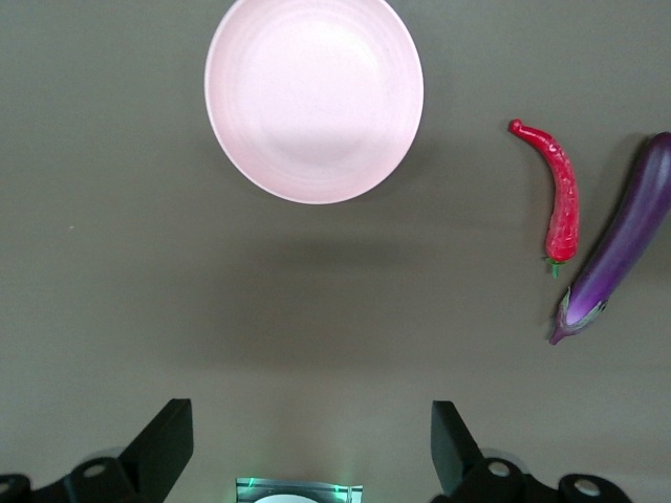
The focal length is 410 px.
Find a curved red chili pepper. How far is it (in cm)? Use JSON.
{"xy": [562, 233], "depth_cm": 41.7}
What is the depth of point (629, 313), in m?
0.480
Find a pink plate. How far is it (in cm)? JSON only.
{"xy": [316, 84], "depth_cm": 37.9}
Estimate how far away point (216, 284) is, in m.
0.478
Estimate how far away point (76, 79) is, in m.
0.389
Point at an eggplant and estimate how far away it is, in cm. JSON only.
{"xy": [644, 209], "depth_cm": 39.4}
